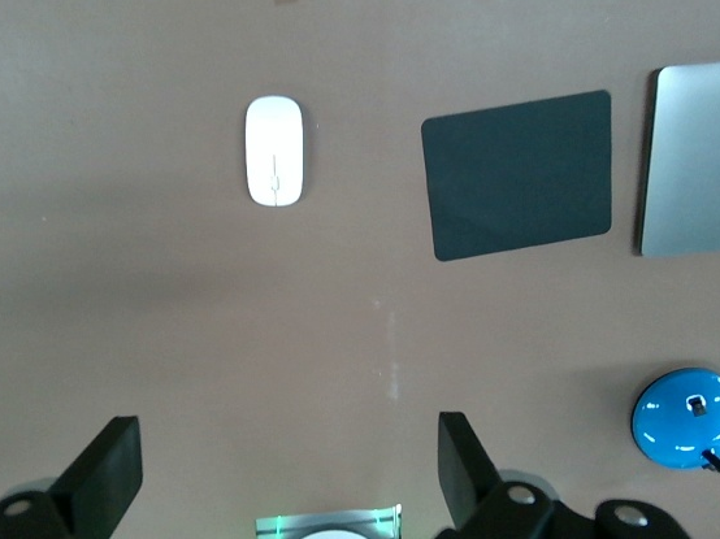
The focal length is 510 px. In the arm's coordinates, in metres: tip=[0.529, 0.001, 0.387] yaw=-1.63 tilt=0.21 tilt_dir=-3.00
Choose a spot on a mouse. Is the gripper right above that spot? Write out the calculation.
Mouse: pixel (276, 150)
Where the gripper would land: (297, 187)
Offset right in the picture ≈ -0.020 m
Offset up in the picture ≈ 0.040 m
Picture right, in the arm's axes = (cos(yaw), sin(yaw)) = (cos(-1.63), sin(-1.63)) = (-0.059, -0.998)
Picture up, in the arm's axes = (-sin(yaw), cos(yaw)) = (0.998, -0.059)
Move = offset right × picture right + offset up × picture up = -0.020 × (-0.059, -0.998) + 0.040 × (0.998, -0.059) = (0.041, 0.018) m
New position = tip + move = (0.529, 0.001) + (0.041, 0.018) = (0.570, 0.019) m
Distance to move = √(0.041² + 0.018²) = 0.045 m
Lined up (within 0.02 m)? 0.045 ≥ 0.02, so no
